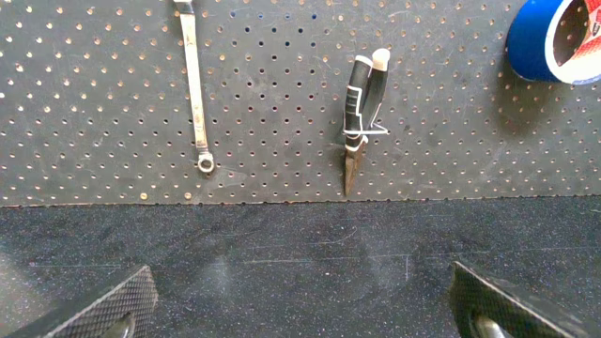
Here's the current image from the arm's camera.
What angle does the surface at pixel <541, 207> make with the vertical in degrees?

90 deg

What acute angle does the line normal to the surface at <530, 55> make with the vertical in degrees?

65 deg

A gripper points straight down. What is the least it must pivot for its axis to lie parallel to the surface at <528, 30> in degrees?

5 deg

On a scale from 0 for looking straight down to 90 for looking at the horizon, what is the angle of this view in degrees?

59 deg

